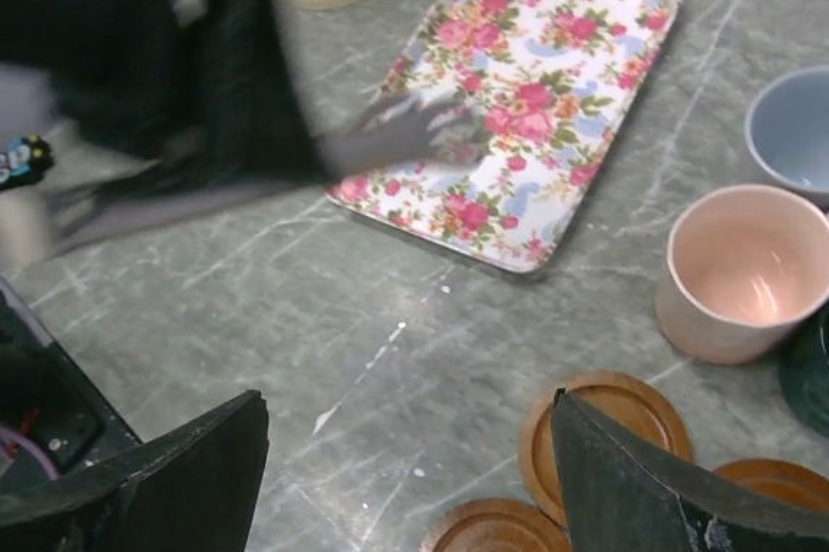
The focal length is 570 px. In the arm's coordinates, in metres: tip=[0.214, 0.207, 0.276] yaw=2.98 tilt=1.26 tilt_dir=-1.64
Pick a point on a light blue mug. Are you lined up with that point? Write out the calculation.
Light blue mug: at (815, 119)
Spot straight below the gripper: (526, 499)
Offset right in the picture ≈ 0.200 m
Offset up in the picture ≈ 0.219 m
Picture right, in the arm's axes = (cos(yaw), sin(yaw)) = (cos(2.98), sin(2.98)) = (-0.987, 0.161)
Picture up, in the arm's axes = (-sin(yaw), cos(yaw)) = (-0.161, -0.987)
Move = offset right × picture right + offset up × picture up = 0.200 × (-0.987, 0.161) + 0.219 × (-0.161, -0.987) = (-0.233, -0.184) m
New position = tip + move = (0.214, 0.207) + (-0.233, -0.184) = (-0.019, 0.023) m
Length of the move = √((-0.233)² + (-0.184)²) = 0.297 m
Lined up (within 0.02 m)? 0.297 ≥ 0.02, so no
